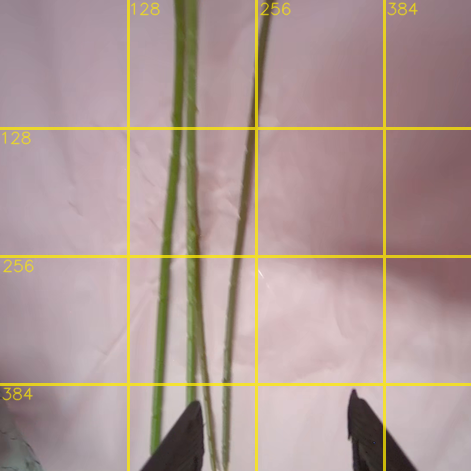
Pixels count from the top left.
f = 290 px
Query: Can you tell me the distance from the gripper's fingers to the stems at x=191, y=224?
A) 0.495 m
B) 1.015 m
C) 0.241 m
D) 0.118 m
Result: D)
